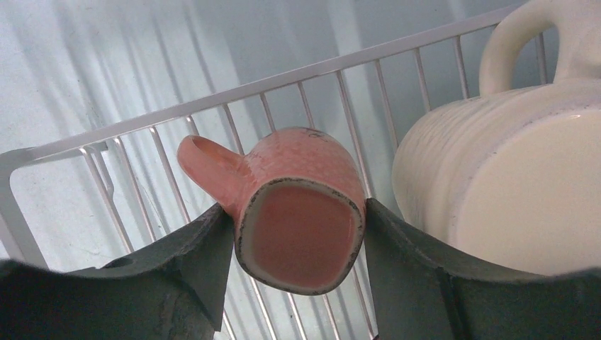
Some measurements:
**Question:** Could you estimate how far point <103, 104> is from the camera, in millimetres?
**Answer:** Somewhere near 229 mm.

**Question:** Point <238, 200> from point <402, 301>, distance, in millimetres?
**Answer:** I get 68 mm.

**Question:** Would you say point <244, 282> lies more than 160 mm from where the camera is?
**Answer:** yes

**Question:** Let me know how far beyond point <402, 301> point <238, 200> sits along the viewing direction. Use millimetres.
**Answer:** My estimate is 29 mm.

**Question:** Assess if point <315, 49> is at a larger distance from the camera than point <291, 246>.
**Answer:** yes

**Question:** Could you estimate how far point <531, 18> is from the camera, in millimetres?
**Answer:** 132 mm from the camera.

